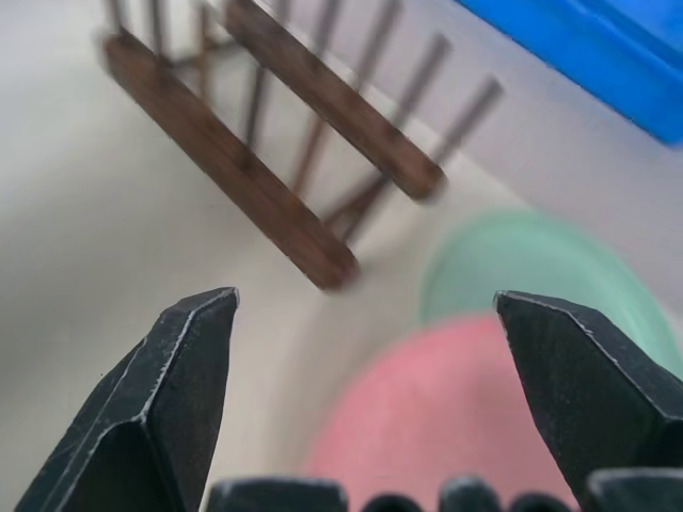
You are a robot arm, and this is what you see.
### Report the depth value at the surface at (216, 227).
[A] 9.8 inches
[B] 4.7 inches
A

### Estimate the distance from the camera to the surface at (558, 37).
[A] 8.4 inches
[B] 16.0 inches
B

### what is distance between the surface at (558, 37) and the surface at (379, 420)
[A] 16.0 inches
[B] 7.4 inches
A

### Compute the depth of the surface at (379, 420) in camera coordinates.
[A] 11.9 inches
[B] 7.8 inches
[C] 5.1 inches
B

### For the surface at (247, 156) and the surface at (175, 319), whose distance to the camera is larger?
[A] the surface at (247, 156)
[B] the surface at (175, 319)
A

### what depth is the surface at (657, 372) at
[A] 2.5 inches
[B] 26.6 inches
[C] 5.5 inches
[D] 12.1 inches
A

